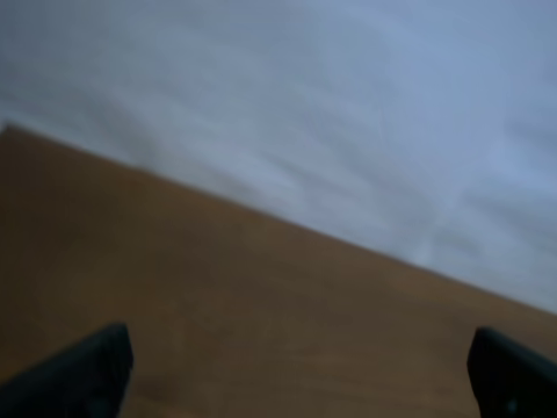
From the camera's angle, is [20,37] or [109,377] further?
[20,37]

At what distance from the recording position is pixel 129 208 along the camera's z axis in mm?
609

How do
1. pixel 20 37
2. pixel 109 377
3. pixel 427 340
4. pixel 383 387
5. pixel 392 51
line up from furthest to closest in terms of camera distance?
pixel 20 37, pixel 427 340, pixel 392 51, pixel 383 387, pixel 109 377

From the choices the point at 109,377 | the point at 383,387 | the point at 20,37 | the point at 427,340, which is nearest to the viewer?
the point at 109,377

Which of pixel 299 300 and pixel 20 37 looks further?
pixel 20 37

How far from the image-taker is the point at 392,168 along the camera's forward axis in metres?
0.62

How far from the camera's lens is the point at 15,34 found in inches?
23.85

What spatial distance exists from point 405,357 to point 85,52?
0.67 meters

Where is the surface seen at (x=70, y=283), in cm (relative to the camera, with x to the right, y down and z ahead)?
(-25.4, 9.2, 47.0)

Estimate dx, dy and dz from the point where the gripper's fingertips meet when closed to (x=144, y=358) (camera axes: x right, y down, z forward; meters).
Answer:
(-0.153, 0.129, 0.324)

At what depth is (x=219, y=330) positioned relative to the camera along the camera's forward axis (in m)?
0.48

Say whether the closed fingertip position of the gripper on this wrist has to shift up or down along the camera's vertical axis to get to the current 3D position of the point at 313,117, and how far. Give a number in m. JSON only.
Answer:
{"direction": "up", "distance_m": 0.181}

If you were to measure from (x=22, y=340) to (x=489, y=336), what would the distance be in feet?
1.50

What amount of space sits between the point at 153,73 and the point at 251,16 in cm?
18.3

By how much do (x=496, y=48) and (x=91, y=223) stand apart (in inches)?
24.52

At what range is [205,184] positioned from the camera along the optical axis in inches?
27.61

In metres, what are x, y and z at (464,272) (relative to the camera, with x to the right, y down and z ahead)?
(0.360, 0.122, 0.704)

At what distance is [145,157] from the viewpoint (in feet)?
2.27

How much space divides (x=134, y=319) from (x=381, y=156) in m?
0.43

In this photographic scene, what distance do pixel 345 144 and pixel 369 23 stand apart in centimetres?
18.2

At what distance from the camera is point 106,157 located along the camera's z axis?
69.7 centimetres

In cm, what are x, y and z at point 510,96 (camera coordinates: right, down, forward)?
(33.6, -16.3, 52.5)

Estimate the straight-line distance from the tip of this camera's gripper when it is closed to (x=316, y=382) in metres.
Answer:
0.40

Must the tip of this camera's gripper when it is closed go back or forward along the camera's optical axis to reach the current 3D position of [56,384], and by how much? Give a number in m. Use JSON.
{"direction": "back", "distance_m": 0.023}

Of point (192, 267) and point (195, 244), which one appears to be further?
point (195, 244)

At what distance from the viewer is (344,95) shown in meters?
0.57

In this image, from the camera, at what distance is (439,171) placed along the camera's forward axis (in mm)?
606
